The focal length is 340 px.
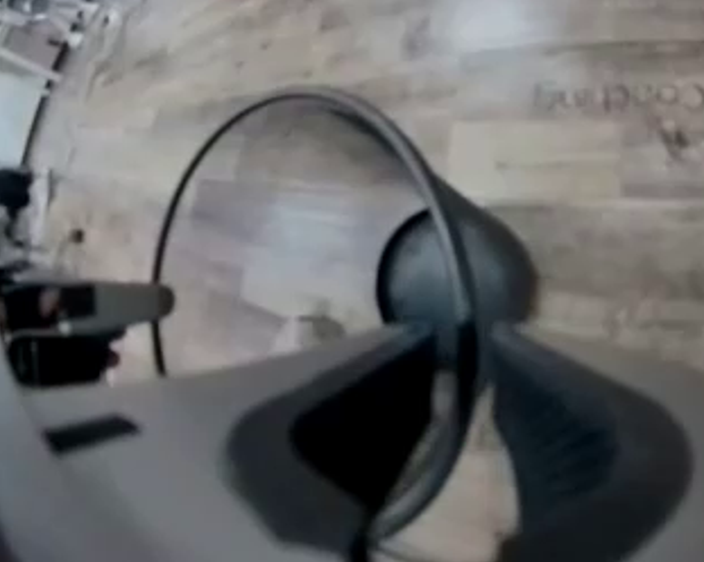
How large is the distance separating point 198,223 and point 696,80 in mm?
860

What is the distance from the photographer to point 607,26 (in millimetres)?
246

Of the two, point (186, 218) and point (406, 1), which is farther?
point (186, 218)

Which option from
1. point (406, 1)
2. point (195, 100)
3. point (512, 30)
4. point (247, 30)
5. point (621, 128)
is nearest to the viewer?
point (621, 128)

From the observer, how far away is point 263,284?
582 mm

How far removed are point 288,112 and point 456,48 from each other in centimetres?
31.8

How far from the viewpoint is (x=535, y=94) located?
1.026 feet

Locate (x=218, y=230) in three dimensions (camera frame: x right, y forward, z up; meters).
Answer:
(-0.256, 0.666, 0.086)

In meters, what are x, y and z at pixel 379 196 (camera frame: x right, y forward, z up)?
(0.034, 0.447, 0.111)

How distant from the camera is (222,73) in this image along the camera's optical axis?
71.9cm

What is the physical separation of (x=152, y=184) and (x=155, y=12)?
0.976 meters

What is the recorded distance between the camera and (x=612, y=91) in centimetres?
25.8

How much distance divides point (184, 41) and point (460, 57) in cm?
96.3

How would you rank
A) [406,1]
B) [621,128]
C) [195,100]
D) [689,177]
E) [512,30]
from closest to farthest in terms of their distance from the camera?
1. [689,177]
2. [621,128]
3. [512,30]
4. [406,1]
5. [195,100]

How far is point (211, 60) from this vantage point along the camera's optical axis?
0.764 metres

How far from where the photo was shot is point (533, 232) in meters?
0.329

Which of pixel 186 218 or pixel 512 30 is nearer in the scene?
pixel 512 30

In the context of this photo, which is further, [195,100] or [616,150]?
[195,100]

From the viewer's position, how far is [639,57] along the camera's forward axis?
23.1 centimetres

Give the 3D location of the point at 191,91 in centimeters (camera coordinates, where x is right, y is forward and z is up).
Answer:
(-44.8, 80.4, 45.0)

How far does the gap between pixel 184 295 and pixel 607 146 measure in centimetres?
78.8

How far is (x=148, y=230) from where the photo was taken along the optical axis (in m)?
0.867

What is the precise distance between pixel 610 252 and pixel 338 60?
50.5 centimetres
